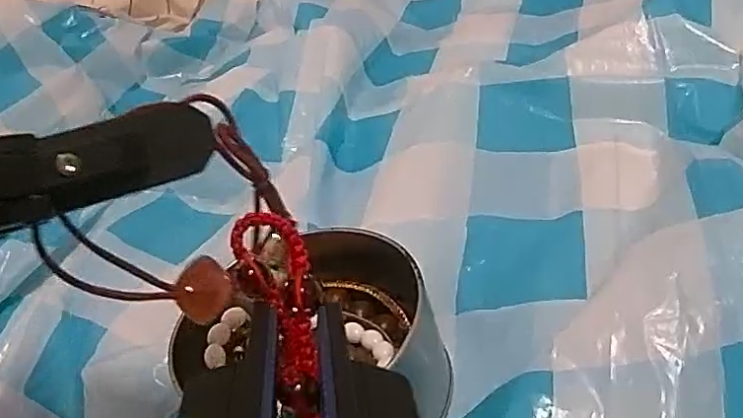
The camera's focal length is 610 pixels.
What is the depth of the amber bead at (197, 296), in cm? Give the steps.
True span ≈ 1.7 cm
Edge pixels: (183, 313), (223, 268)
Span in pixels = sqrt((223 - 183)^2 + (313 - 268)^2) = 60 px
Depth = focal length * true span / span in pixels = 610 * 1.7 / 60 = 17.3 cm
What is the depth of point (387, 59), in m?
0.465
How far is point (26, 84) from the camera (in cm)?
50.9
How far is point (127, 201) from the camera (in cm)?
36.6
